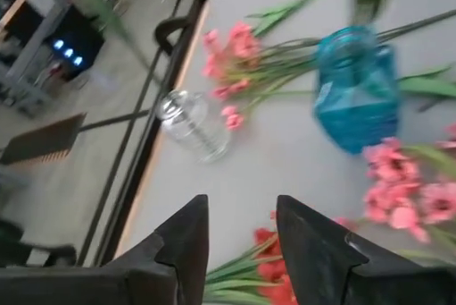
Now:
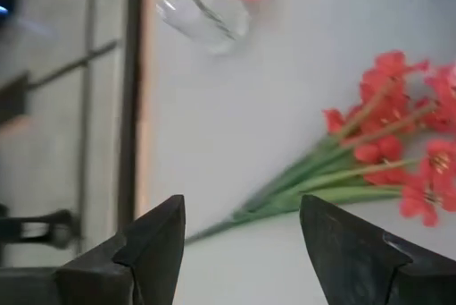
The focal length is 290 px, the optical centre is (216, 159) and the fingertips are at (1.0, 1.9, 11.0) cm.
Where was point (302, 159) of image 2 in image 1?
[231, 262]
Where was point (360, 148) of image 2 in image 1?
[263, 265]
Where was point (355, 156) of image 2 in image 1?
[258, 271]
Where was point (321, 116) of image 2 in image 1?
[251, 232]
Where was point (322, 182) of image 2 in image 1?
[234, 285]
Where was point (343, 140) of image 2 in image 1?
[256, 256]
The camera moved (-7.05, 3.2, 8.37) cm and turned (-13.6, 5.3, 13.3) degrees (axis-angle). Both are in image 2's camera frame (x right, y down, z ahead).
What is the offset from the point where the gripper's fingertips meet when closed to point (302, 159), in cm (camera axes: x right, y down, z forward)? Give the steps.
Same point in image 1: (231, 262)
Lens distortion: small
Without the rotation = (231, 262) rotated by (13.6, -5.3, -13.3) degrees = (219, 187)
Disparity in x = 219 - 302 = -83 px
Pixels from centre = 219 - 216 = 3 px
Depth = (focal length · move right - pixels from centre · move ahead) / disparity = (290 · (-7.05) - 3 · 8.37) / (-83) = (-2044.5 - 25.11) / (-83) = -2069.61 / (-83) = 24.9 cm
Right of the camera = (x - centre x) · depth / focal length = (302 - 216) · 24.9 / 290 = 7.4 cm
Down from the camera = (y - centre y) · depth / focal length = (159 - 159) · 24.9 / 290 = 0.0 cm
Offset = (right, down, depth) - fingertips = (7.4, 0.0, 24.9) - (1.0, 1.9, 11.0) = (6.4, -1.9, 13.9) cm
Between the fingers? no
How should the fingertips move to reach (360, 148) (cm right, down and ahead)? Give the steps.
Same point in image 1: (263, 265)
Lens distortion: small
Without the rotation = (263, 265) rotated by (13.6, -5.3, -13.3) degrees = (248, 182)
Disparity in x = 248 - 360 = -112 px
Pixels from centre = 248 - 216 = 32 px
Depth = (focal length · move right - pixels from centre · move ahead) / disparity = (290 · (-7.05) - 32 · 8.37) / (-112) = (-2044.5 - 267.84) / (-112) = -2312.34 / (-112) = 20.6 cm
Right of the camera = (x - centre x) · depth / focal length = (360 - 216) · 20.6 / 290 = 10.2 cm
Down from the camera = (y - centre y) · depth / focal length = (148 - 159) · 20.6 / 290 = -0.8 cm
Offset = (right, down, depth) - fingertips = (10.2, -0.8, 20.6) - (1.0, 1.9, 11.0) = (9.2, -2.7, 9.6) cm
Between the fingers? no
